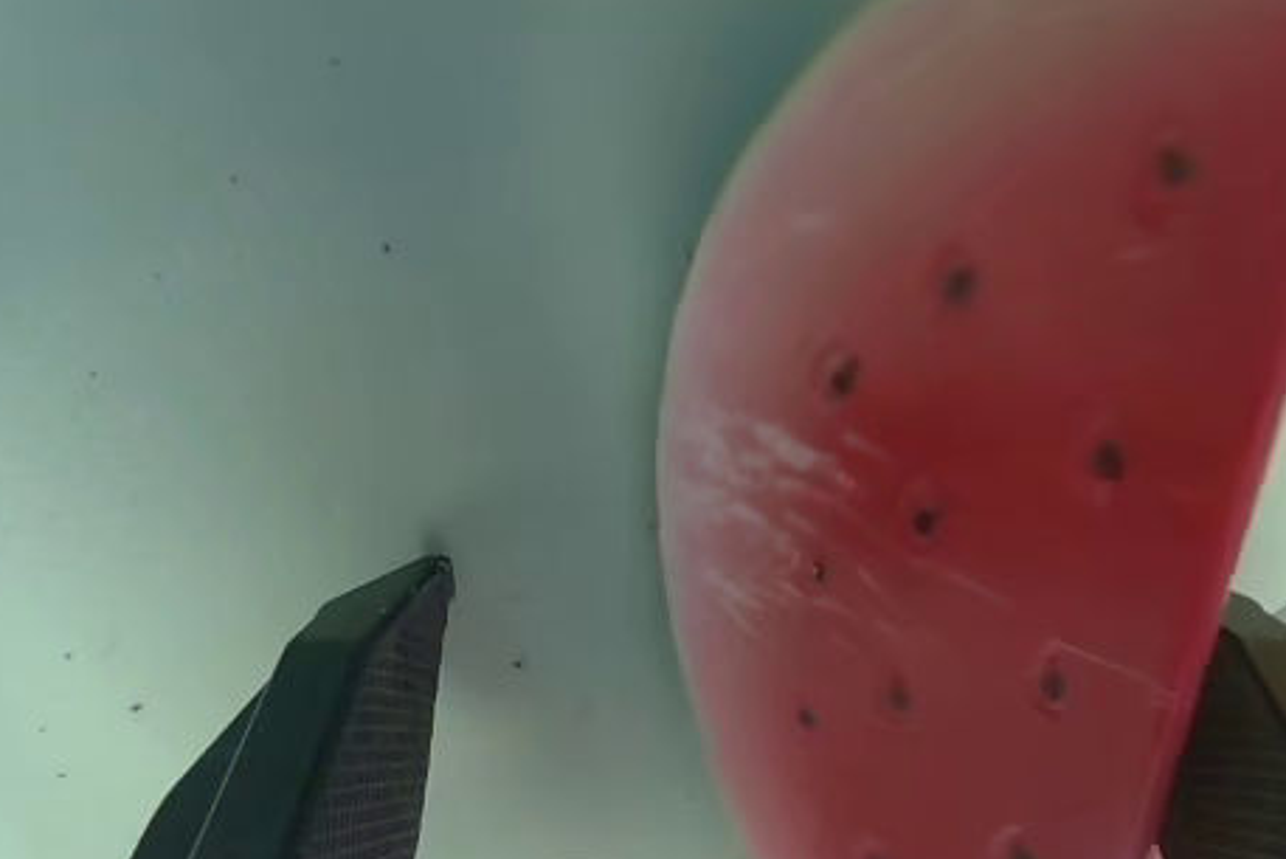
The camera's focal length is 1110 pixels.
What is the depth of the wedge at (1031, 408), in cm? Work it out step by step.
Physical size ~ 5.4 cm
Endpoints: (684, 301), (1262, 480)
Size in the image = sqrt((1262 - 684)**2 + (480 - 301)**2) = 605 px
Distance from the camera = focal length * physical size / size in the image = 1110 * 5.4 / 605 = 9.9 cm
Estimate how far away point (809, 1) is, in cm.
12.0
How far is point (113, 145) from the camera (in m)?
0.105
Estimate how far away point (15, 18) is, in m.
0.099
